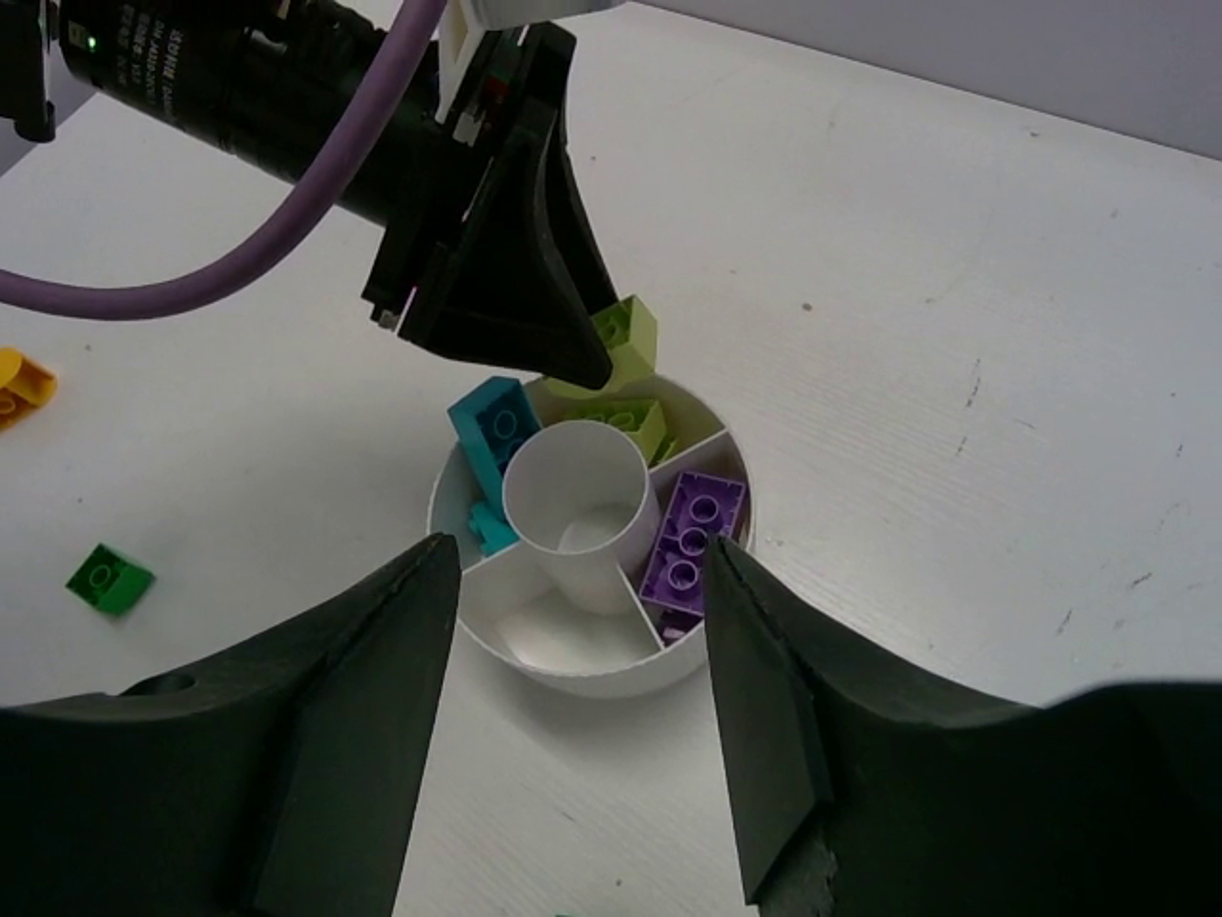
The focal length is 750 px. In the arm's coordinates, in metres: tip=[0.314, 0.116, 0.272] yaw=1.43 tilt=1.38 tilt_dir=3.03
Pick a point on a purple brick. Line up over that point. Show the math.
Purple brick: at (707, 505)
Where the gripper would land: (681, 744)
Offset right in the picture ~ 0.022 m
Offset up in the picture ~ 0.092 m
Picture right, in the arm's axes = (cos(yaw), sin(yaw)) = (cos(1.43), sin(1.43)) = (0.140, 0.990)
Picture up, in the arm's axes = (-sin(yaw), cos(yaw)) = (-0.990, 0.140)
Move = offset right * picture right + offset up * picture up = 0.022 * (0.140, 0.990) + 0.092 * (-0.990, 0.140) = (-0.088, 0.035) m
Target = tip + move = (0.314, 0.116) + (-0.088, 0.035) = (0.226, 0.151) m
Distance to move = sqrt((-0.088)**2 + 0.035**2) = 0.095 m
Lined up to begin with (within 0.02 m)? 0.095 >= 0.02, so no
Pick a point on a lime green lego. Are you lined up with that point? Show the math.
Lime green lego: at (625, 325)
Where the gripper would land: (681, 744)
Offset right in the picture ~ -0.007 m
Offset up in the picture ~ 0.150 m
Picture right, in the arm's axes = (cos(yaw), sin(yaw)) = (cos(1.43), sin(1.43)) = (0.140, 0.990)
Picture up, in the arm's axes = (-sin(yaw), cos(yaw)) = (-0.990, 0.140)
Move = offset right * picture right + offset up * picture up = -0.007 * (0.140, 0.990) + 0.150 * (-0.990, 0.140) = (-0.149, 0.014) m
Target = tip + move = (0.314, 0.116) + (-0.149, 0.014) = (0.165, 0.130) m
Distance to move = sqrt((-0.149)**2 + 0.014**2) = 0.150 m
Lined up (within 0.02 m)? 0.150 >= 0.02, so no
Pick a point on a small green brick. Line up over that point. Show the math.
Small green brick: at (107, 583)
Where the gripper would land: (681, 744)
Offset right in the picture ~ -0.340 m
Offset up in the picture ~ 0.093 m
Picture right, in the arm's axes = (cos(yaw), sin(yaw)) = (cos(1.43), sin(1.43)) = (0.140, 0.990)
Picture up, in the arm's axes = (-sin(yaw), cos(yaw)) = (-0.990, 0.140)
Move = offset right * picture right + offset up * picture up = -0.340 * (0.140, 0.990) + 0.093 * (-0.990, 0.140) = (-0.140, -0.324) m
Target = tip + move = (0.314, 0.116) + (-0.140, -0.324) = (0.174, -0.208) m
Distance to move = sqrt((-0.140)**2 + (-0.324)**2) = 0.353 m
Lined up to begin with (within 0.02 m)? 0.353 >= 0.02, so no
